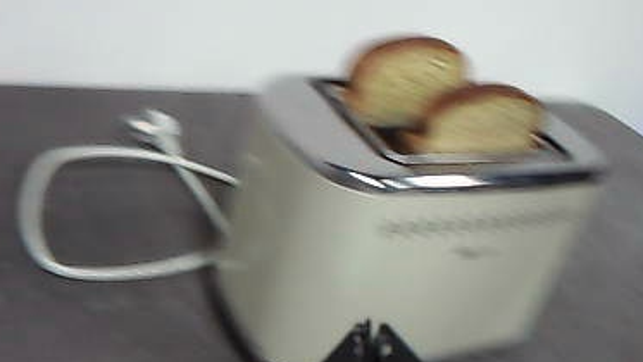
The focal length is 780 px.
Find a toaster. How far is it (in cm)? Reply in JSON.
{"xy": [445, 247], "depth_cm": 50.7}
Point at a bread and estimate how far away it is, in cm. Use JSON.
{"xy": [399, 74], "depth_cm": 54.6}
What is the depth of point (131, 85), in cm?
89.0
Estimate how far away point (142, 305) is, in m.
0.578
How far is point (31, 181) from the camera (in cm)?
66.0
